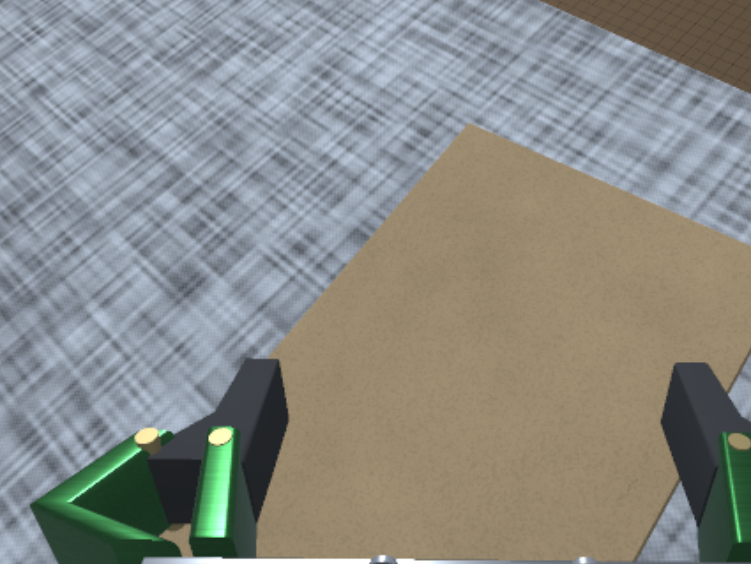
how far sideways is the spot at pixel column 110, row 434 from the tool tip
14.7 centimetres left
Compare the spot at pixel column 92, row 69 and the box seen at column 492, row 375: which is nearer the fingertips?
The box seen at column 492, row 375
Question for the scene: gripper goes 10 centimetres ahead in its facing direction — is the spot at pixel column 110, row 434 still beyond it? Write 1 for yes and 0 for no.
0
